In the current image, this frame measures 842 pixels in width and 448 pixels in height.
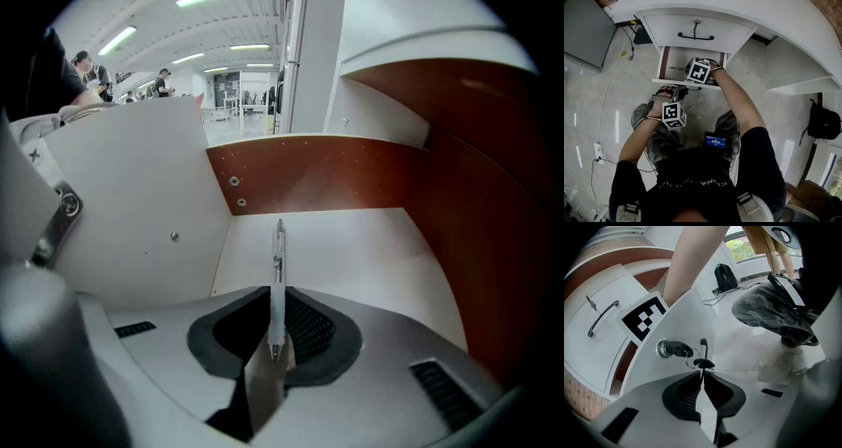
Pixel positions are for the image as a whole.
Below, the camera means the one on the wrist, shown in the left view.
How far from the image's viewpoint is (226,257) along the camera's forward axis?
0.142m

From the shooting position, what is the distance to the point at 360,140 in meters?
0.107

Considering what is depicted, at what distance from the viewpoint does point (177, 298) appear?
0.074 metres

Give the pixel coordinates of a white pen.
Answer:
[279,272]

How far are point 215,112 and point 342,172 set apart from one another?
4067 mm

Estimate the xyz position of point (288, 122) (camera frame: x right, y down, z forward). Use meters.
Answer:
(0.062, -0.639, 0.720)

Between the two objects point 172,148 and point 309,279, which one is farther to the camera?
point 309,279

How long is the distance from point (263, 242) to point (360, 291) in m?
0.115

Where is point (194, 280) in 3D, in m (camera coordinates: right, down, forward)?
(-0.071, 0.048, 0.096)

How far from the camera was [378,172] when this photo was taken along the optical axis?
12.9 centimetres

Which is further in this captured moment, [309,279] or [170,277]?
[309,279]

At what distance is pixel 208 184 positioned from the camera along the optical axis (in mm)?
126

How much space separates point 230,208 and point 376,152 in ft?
0.619

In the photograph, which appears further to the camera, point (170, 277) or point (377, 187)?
point (377, 187)

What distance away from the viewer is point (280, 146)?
0.385ft

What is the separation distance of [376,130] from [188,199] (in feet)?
0.636

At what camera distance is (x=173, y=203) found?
3.16 inches

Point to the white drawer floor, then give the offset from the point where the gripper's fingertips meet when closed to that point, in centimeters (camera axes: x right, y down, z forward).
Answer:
(350, 249), offset (8.6, -2.4, 2.8)

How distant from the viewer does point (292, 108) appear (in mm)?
657
